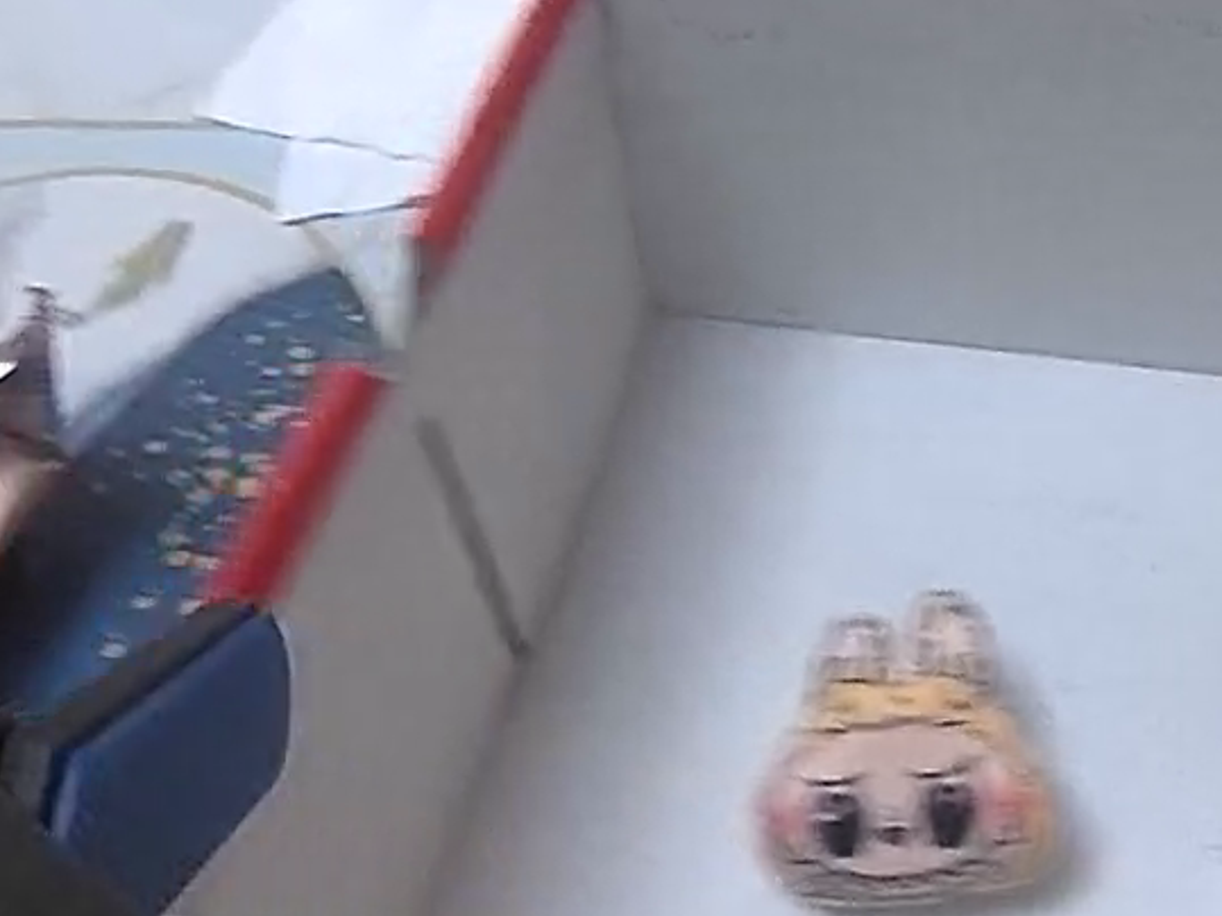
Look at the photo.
Question: If the camera were level and pointing due south, would the bunny-face charm be toward the east or west?
Answer: west

Question: If this photo were cropped to just its right half, would most of the bunny-face charm survive the crop?
Answer: yes

